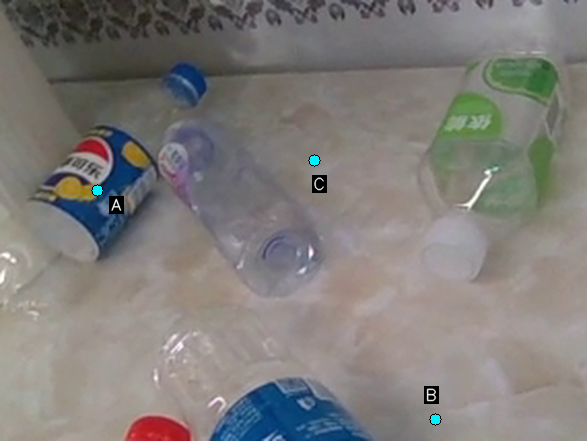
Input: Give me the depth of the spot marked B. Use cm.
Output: ~37.0 cm
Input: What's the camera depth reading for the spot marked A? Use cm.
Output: ~56.0 cm
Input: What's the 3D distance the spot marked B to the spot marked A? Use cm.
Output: ~29.4 cm
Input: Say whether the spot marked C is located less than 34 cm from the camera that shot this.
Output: No
